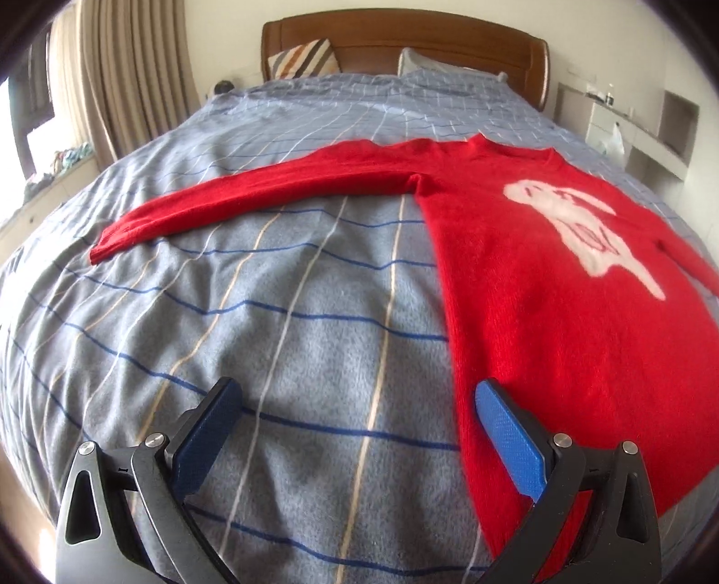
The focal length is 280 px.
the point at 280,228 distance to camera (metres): 0.188
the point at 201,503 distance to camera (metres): 0.072
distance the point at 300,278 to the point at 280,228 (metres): 0.056
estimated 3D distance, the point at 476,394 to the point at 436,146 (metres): 0.335
